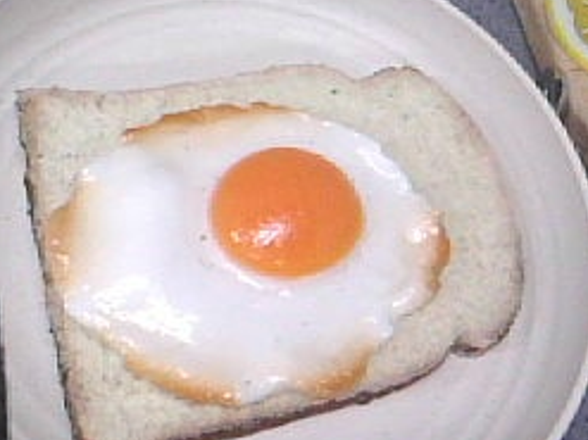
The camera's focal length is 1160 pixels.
1. Does the width of the bread located at (129, 419) exceed 7 centimetres? True or false?
true
2. the depth at the bread located at (129, 419)? Reply in plain English.
28.6 centimetres or so.
